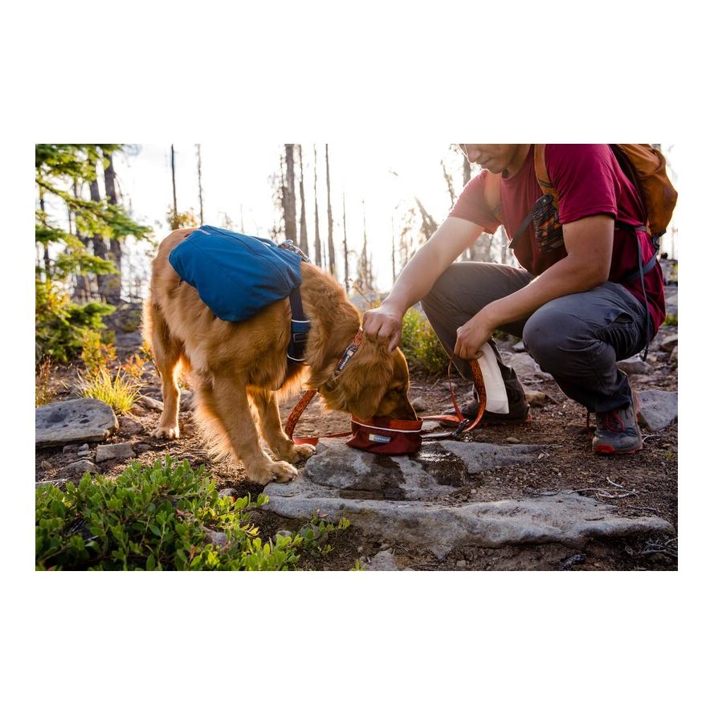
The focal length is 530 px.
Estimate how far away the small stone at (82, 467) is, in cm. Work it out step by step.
Opposite edges: (64, 473), (95, 464)
Physical size ≈ 18.1 cm
Size in the image = √((95 - 64)² + (473 - 464)²) = 32 px
Distance from the camera = focal length × physical size / size in the image = 530 × 18.1 / 32 = 299.8 cm
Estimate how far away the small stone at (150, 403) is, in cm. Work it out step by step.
Opposite edges: (138, 399), (163, 407)
Physical size ≈ 23.9 cm
Size in the image = √((163 - 138)² + (407 - 399)²) = 26 px
Distance from the camera = focal length × physical size / size in the image = 530 × 23.9 / 26 = 487.2 cm
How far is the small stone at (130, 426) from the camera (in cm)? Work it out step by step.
Opposite edges: (119, 427), (144, 427)
Physical size ≈ 19.3 cm
Size in the image = 144 - 119 = 25 px
Distance from the camera = focal length × physical size / size in the image = 530 × 19.3 / 25 = 409.2 cm
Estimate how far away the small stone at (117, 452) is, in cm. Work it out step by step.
Opposite edges: (94, 455), (134, 450)
Physical size ≈ 25.3 cm
Size in the image = √((134 - 94)² + (455 - 450)²) = 40 px
Distance from the camera = focal length × physical size / size in the image = 530 × 25.3 / 40 = 335.2 cm
